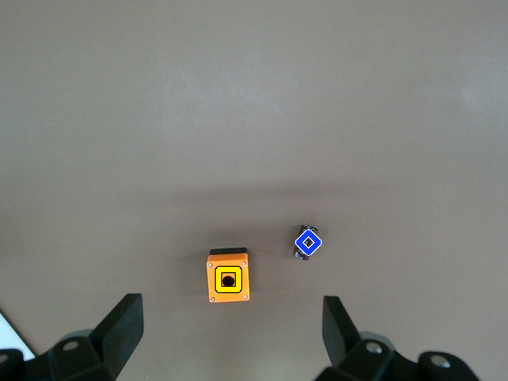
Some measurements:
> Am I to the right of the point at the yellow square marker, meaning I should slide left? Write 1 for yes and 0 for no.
1
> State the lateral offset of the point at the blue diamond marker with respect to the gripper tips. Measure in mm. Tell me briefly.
112 millimetres to the right, more or less.
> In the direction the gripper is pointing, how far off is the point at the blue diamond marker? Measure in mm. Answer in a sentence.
The point at the blue diamond marker is 400 millimetres ahead.
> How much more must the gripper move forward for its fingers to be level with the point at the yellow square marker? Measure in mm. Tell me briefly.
369 millimetres forward.
